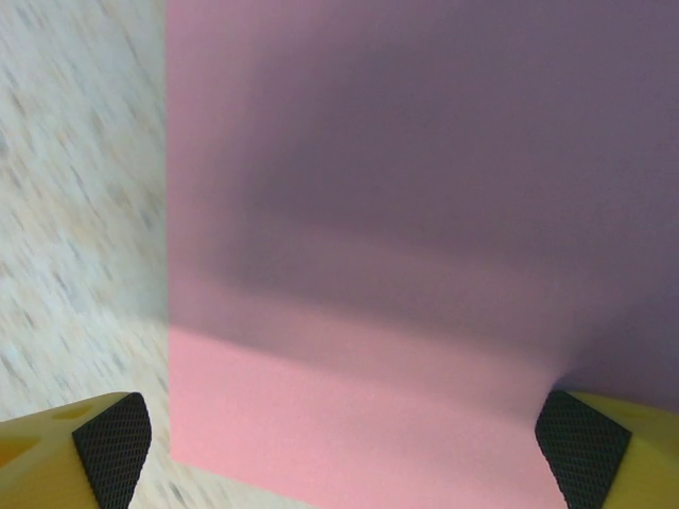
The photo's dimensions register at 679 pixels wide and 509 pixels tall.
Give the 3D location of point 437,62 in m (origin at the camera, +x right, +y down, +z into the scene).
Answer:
(0.019, -0.040, 0.083)

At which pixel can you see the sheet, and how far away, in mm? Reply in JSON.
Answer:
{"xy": [402, 265], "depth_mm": 94}

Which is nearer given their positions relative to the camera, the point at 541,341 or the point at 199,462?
the point at 541,341

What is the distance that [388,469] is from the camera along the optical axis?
10.6 cm

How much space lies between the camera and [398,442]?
10.4 cm

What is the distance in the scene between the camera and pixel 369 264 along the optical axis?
9.6cm

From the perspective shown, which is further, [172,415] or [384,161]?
[172,415]

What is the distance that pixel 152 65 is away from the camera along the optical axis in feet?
0.334

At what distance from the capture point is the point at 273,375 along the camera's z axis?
0.363 feet

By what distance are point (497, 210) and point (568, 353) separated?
3.4cm

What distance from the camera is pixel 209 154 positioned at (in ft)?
0.335

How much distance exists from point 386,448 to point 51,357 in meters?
0.111

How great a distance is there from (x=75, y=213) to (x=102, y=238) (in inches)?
0.43

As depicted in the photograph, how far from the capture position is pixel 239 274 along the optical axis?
107 mm

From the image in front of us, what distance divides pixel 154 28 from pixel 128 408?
0.289ft

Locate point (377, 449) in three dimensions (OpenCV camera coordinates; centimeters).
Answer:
(0.9, 4.9, 10.6)

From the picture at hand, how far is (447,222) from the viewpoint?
89 millimetres

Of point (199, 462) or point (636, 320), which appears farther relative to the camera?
point (199, 462)
